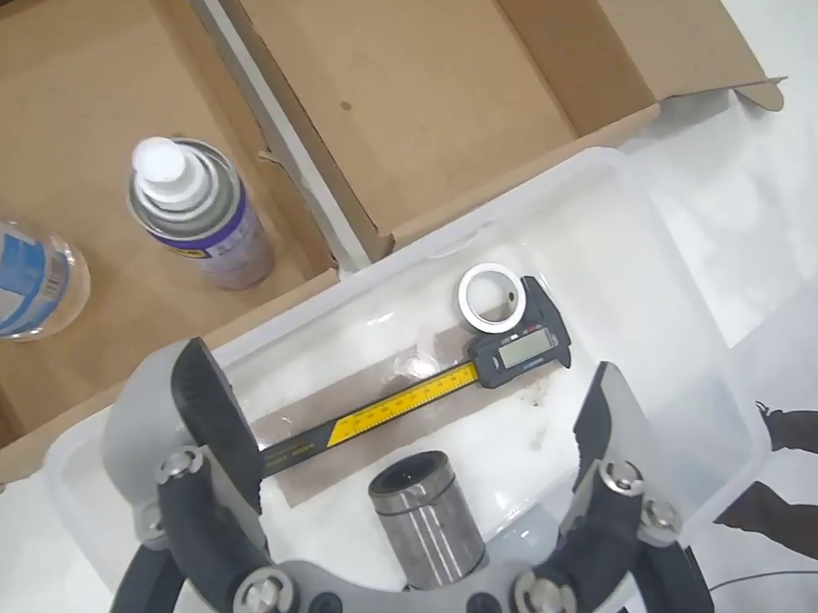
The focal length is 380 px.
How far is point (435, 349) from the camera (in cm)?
26.1
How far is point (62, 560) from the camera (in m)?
0.21
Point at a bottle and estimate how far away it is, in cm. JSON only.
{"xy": [41, 287], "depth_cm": 17.7}
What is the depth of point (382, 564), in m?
0.24
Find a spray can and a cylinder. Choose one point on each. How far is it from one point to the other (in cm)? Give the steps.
Spray can: at (185, 195), depth ≈ 13.5 cm
Cylinder: at (424, 513), depth ≈ 18.6 cm
Gap across the image ≈ 16.6 cm
Depth gap = 18.6 - 13.5 = 5.1 cm
Straight-line distance = sqrt(gap across the image^2 + depth gap^2) = sqrt(16.6^2 + 5.1^2) = 17.4 cm
